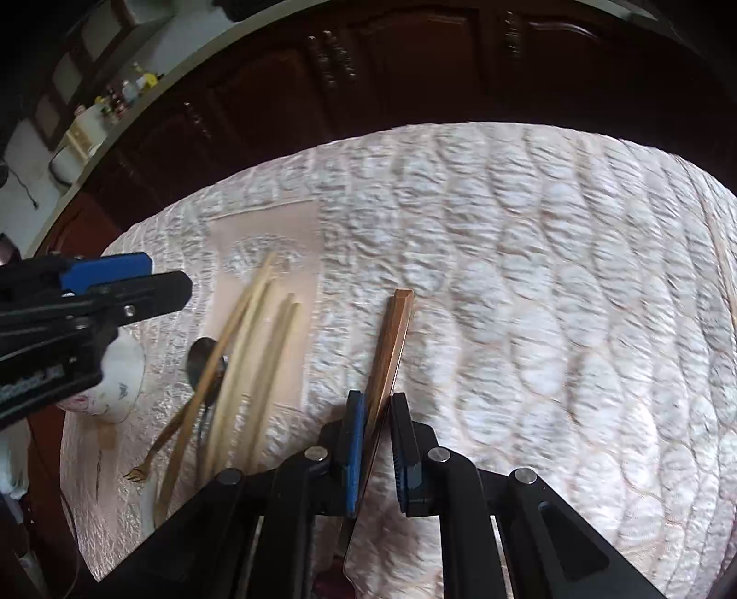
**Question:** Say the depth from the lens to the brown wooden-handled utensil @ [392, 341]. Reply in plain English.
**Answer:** The depth of the brown wooden-handled utensil @ [392, 341] is 5.4 inches.

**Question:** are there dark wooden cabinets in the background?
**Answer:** yes, along the top

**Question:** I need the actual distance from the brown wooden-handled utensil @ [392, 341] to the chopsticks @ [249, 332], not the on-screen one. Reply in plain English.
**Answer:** The real-world distance between the brown wooden-handled utensil @ [392, 341] and the chopsticks @ [249, 332] is approximately 3.7 inches.

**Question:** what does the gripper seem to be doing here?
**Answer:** picking up a brown-handled utensil

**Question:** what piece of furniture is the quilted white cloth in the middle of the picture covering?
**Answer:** table

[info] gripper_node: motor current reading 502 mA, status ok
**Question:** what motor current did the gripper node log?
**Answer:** 502 mA

